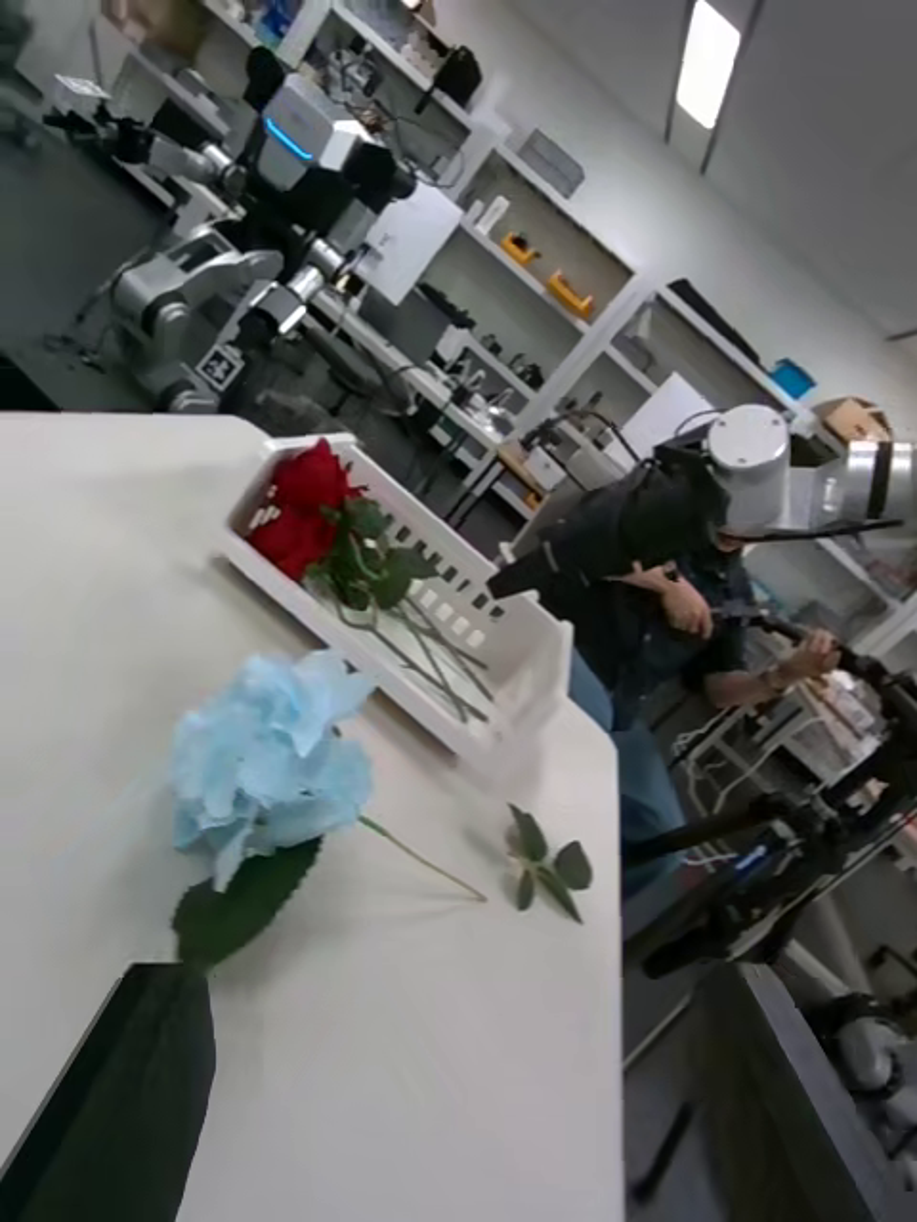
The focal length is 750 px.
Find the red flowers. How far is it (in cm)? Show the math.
Location: (306, 514)
Edges: (272, 564), (332, 454)
Size in the image = √((332 − 272)² + (564 − 454)²) = 125 px
True size ≈ 12.2 cm
Depth = focal length × true size ÷ size in the image = 750 × 12.2 ÷ 125 = 73.2 cm
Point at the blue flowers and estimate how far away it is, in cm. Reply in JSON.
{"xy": [270, 762], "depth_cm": 39.2}
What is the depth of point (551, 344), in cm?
553.2
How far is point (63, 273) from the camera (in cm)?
339.9
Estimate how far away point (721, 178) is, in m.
5.02
